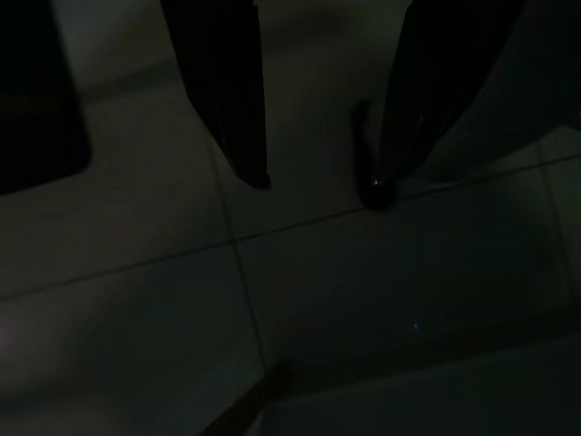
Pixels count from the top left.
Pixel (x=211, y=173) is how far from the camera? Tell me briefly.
Maybe 68.1 centimetres.
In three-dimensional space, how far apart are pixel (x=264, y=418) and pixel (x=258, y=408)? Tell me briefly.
Approximately 4.8 centimetres.
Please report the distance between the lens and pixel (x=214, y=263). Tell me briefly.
Approximately 69.3 centimetres.
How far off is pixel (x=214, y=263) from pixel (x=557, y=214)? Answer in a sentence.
It's about 63.7 centimetres.
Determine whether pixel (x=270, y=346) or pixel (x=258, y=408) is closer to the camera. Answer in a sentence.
That would be pixel (x=258, y=408).
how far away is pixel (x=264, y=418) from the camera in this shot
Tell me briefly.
Looks like 58.2 centimetres.
